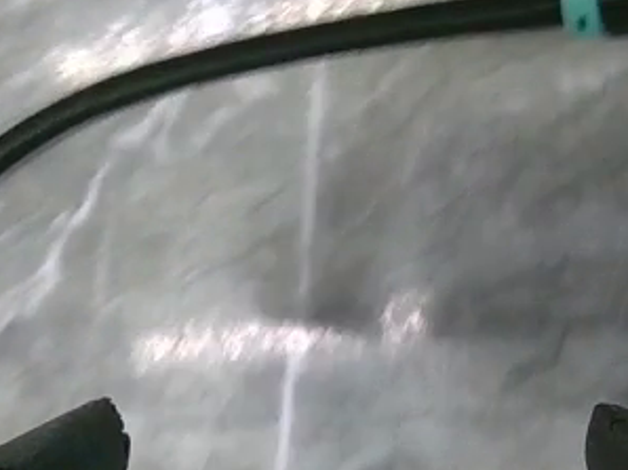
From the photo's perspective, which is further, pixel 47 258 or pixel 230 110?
pixel 47 258

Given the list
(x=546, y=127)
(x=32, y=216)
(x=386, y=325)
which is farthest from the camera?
(x=32, y=216)

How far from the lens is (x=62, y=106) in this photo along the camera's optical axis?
17.3 cm

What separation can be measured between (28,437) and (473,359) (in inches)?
3.23

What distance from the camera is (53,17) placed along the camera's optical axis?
0.556 feet

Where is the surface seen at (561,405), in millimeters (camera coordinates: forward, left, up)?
(156, -48, -33)

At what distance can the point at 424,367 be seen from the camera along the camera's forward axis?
0.539ft

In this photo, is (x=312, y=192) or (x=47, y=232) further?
(x=47, y=232)

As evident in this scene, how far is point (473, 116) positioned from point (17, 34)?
0.302ft

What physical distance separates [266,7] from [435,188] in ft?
0.145

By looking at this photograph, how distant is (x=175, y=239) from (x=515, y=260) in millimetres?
69

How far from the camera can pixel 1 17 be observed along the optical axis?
0.174 meters

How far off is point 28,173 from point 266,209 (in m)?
0.054

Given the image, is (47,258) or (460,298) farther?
(47,258)

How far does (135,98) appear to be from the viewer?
0.551 ft

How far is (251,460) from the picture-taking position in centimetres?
18.5

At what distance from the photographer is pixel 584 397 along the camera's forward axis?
154 mm

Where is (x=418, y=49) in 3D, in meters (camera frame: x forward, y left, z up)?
(0.147, -0.018, 0.032)

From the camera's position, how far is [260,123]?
0.161 meters

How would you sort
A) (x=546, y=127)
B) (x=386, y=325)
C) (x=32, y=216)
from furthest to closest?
(x=32, y=216) → (x=386, y=325) → (x=546, y=127)

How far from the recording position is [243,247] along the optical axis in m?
0.170

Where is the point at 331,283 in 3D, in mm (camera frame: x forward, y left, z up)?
(166, -4, -10)

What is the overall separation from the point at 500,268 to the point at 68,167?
91 mm
